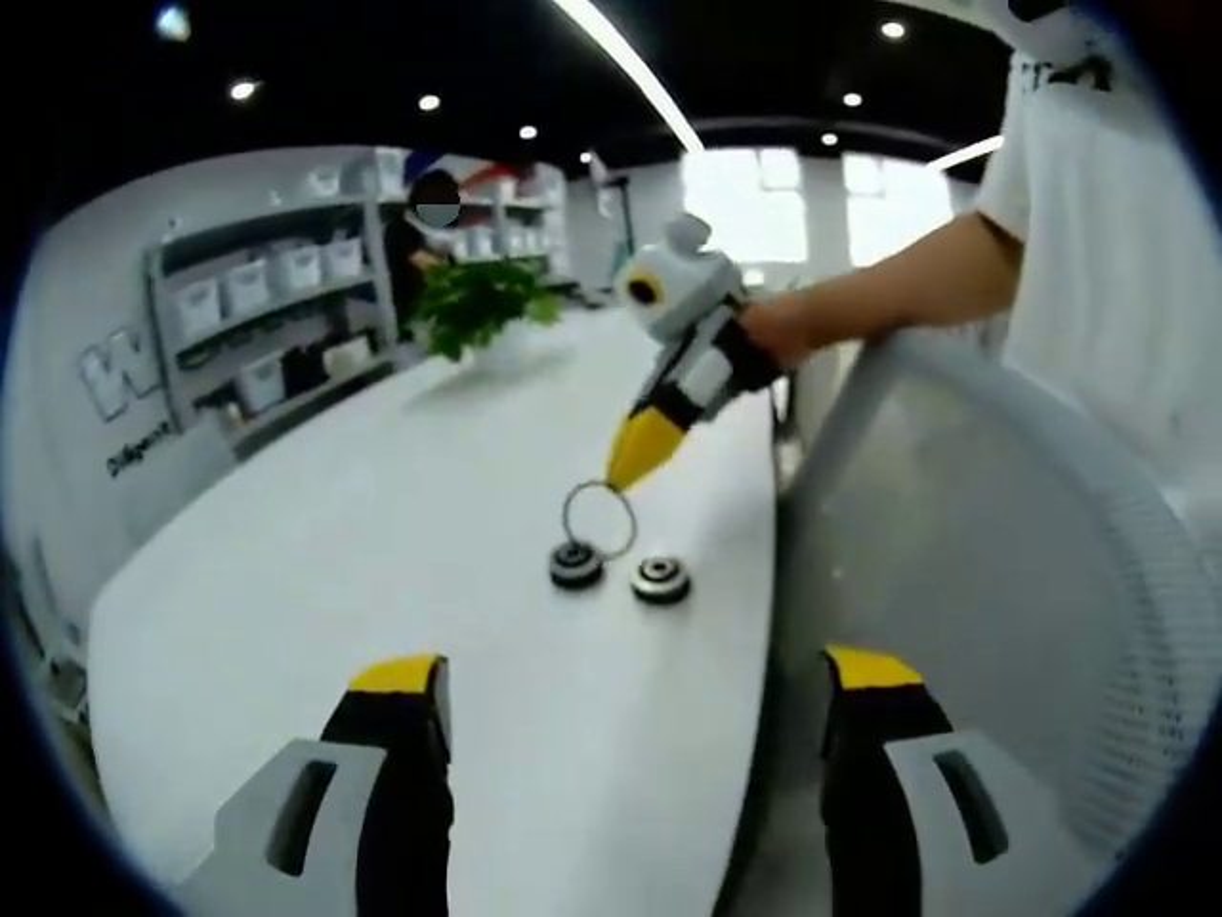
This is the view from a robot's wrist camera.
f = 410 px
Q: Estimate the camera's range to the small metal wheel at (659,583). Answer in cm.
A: 27.1 centimetres
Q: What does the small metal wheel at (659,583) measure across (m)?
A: 0.040 metres
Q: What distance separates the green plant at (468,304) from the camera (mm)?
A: 767 millimetres
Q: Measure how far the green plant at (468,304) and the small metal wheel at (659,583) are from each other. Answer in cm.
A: 74.4 centimetres
